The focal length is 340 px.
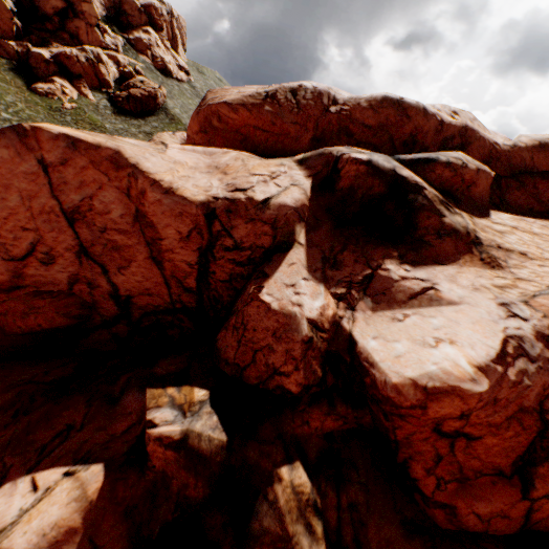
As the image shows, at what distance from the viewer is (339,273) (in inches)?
624

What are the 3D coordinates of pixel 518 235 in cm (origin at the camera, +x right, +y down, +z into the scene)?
(1364, -224, 1838)

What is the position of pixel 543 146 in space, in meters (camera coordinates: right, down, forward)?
(19.83, -9.51, 23.91)

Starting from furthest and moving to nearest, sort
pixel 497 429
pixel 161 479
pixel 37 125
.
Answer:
pixel 37 125 > pixel 161 479 > pixel 497 429

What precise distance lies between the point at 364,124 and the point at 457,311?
581 inches

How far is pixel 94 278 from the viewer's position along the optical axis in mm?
17785

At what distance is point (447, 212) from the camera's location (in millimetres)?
17650

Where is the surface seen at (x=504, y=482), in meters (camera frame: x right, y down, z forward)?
(8.04, 7.23, 11.85)

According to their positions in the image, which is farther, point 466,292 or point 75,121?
point 75,121

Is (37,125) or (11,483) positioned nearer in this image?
(11,483)

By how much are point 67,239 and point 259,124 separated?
14500 millimetres

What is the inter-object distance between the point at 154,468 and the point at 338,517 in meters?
6.72

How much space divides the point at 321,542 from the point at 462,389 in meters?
6.55

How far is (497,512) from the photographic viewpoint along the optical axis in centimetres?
1186

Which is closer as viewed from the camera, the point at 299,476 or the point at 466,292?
the point at 299,476

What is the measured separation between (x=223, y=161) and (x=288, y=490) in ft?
53.9

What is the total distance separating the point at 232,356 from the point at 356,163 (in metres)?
12.0

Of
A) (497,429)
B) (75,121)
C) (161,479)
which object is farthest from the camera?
(75,121)

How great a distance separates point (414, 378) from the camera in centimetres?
1131

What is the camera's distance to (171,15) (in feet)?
243

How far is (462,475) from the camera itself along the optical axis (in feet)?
39.9

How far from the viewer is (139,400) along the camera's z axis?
542 inches

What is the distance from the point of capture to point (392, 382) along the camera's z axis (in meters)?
11.5
